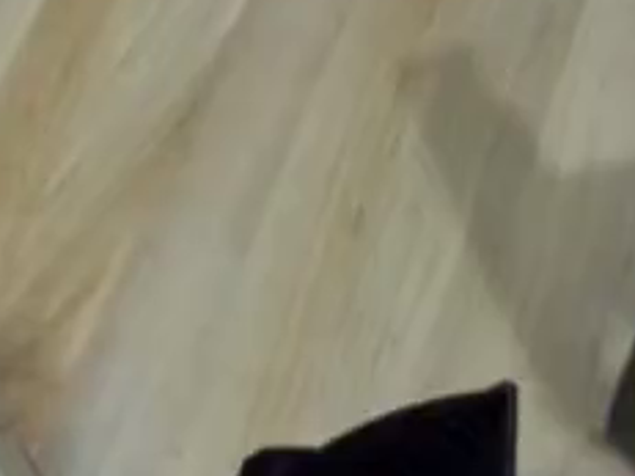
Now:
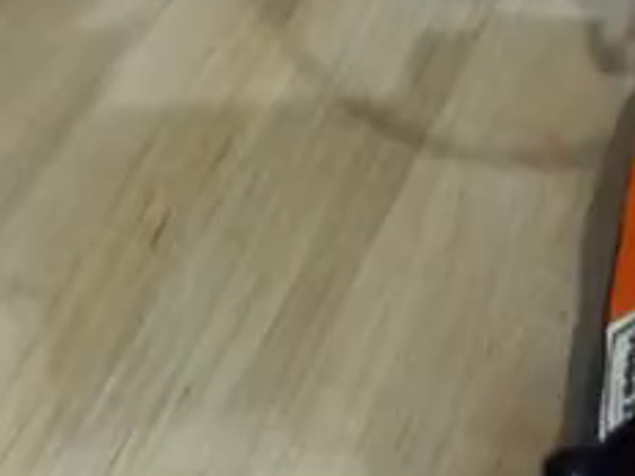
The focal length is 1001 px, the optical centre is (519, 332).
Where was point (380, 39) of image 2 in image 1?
[508, 15]
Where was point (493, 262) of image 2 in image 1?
[626, 186]
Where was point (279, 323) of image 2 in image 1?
[458, 274]
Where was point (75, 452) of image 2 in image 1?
[328, 398]
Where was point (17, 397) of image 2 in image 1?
[284, 365]
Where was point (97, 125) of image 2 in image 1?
[304, 147]
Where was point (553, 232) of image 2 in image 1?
out of view
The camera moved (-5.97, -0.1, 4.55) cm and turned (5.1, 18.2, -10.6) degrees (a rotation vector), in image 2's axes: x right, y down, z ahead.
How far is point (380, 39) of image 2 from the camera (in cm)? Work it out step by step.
Same point in image 1: (508, 15)
Lens distortion: small
With the camera's turn undone = (508, 15) rotated by (-5.1, -18.2, 10.6) degrees = (237, 72)
Parallax in x = 237 - 380 = -143 px
Pixels from centre = 237 - 519 = -282 px
Depth = (focal length · move right - pixels from centre · move ahead) / parallax = (1001 · (-5.97) - (-282) · 4.55) / (-143) = (-5975.97 - (-1283.1)) / (-143) = -4692.87 / (-143) = 32.8 cm
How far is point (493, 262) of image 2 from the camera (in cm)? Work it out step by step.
Same point in image 1: (626, 186)
Lens distortion: small
With the camera's turn undone = (626, 186) rotated by (-5.1, -18.2, 10.6) degrees = (324, 267)
Parallax in x = 324 - 493 = -169 px
Pixels from centre = 324 - 519 = -195 px
Depth = (focal length · move right - pixels from centre · move ahead) / parallax = (1001 · (-5.97) - (-195) · 4.55) / (-169) = (-5975.97 - (-887.25)) / (-169) = -5088.72 / (-169) = 30.1 cm
